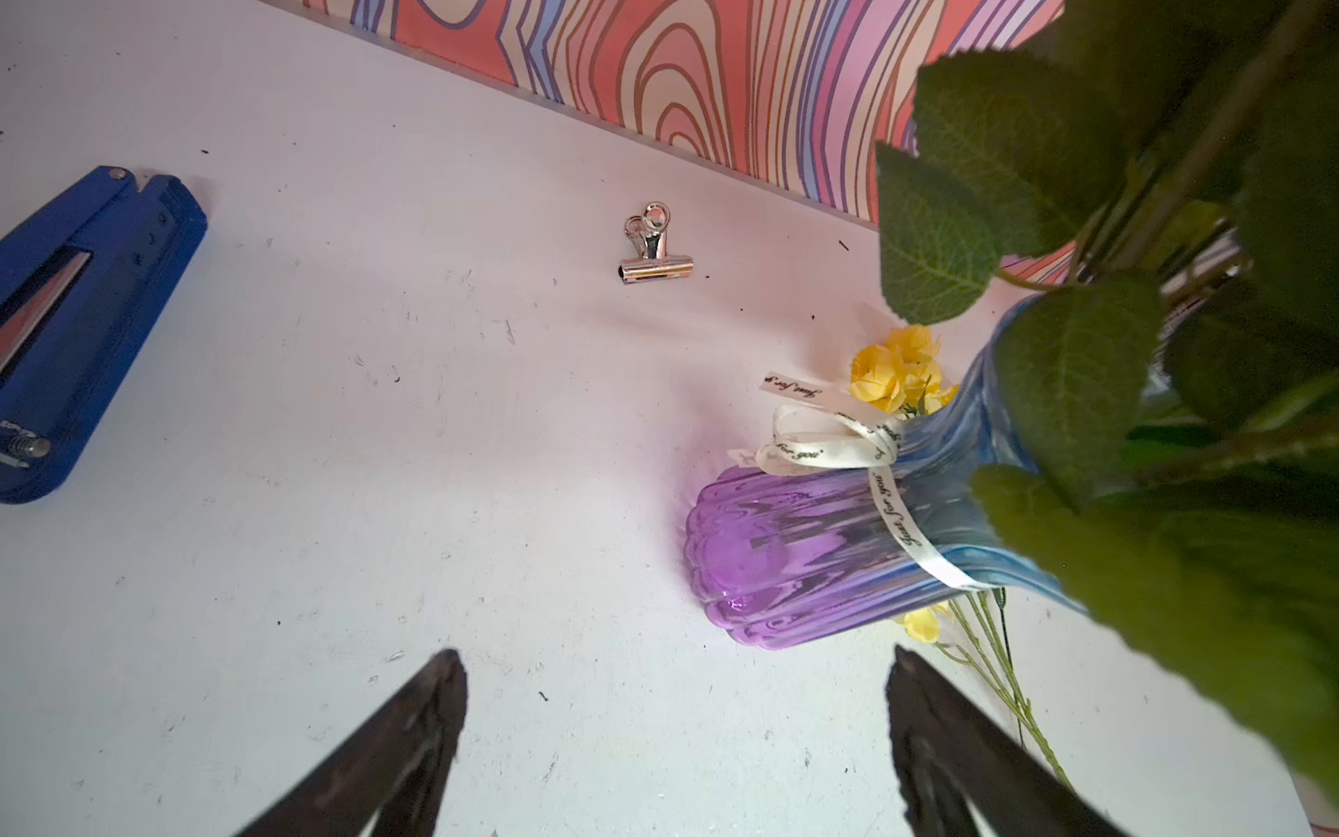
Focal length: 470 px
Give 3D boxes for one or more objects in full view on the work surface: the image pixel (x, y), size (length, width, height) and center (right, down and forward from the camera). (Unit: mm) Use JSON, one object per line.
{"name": "silver metal binder clip", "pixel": [647, 231], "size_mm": [59, 56, 30], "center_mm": [-7, -128, 378]}

